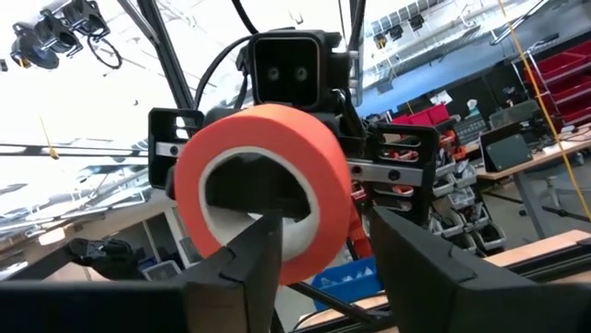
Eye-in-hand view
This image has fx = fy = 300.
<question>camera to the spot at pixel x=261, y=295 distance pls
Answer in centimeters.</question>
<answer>7.2cm</answer>
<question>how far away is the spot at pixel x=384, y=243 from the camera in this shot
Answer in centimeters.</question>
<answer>9.1cm</answer>
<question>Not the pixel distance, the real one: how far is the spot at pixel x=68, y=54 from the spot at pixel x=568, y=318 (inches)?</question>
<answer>126.9in</answer>
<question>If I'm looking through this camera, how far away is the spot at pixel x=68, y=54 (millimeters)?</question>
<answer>2440mm</answer>
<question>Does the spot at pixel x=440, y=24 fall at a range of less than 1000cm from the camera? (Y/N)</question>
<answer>Y</answer>
